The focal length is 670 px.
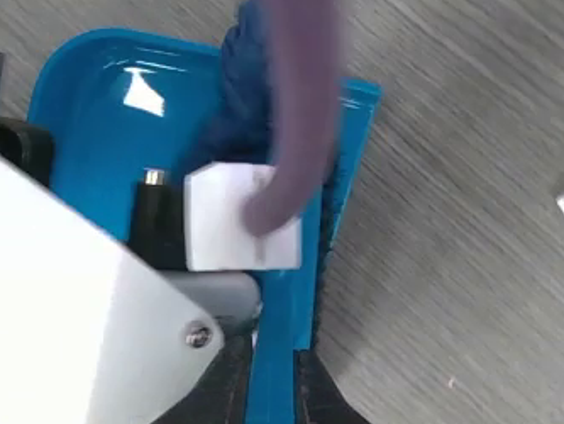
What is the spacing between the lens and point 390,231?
0.237 m

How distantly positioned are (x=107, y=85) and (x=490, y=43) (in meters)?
0.136

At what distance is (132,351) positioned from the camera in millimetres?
126

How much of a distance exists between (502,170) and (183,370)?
0.460 feet

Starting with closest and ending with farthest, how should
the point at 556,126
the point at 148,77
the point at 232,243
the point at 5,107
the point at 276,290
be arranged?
the point at 232,243, the point at 276,290, the point at 556,126, the point at 148,77, the point at 5,107

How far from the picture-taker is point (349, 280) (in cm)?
24.2

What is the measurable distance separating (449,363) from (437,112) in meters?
0.089

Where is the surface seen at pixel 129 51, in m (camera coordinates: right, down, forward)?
(-0.054, -0.056, 0.241)

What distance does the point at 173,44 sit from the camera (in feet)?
0.766

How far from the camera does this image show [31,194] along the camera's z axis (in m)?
0.128

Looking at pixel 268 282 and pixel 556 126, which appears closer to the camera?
pixel 268 282

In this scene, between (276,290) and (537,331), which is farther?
(537,331)

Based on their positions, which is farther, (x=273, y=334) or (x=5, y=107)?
(x=5, y=107)

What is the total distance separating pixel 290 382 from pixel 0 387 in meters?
0.063

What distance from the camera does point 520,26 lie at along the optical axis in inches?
8.67

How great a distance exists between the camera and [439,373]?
0.237 meters

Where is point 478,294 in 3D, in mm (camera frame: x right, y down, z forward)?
(69, 29, 231)

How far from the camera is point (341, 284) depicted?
0.243 metres

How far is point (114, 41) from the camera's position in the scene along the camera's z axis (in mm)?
235

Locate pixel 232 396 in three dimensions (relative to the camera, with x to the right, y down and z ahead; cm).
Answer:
(-0.8, 3.0, 10.6)

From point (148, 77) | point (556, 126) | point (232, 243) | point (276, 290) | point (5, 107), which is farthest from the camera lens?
point (5, 107)

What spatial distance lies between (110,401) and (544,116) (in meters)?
0.167
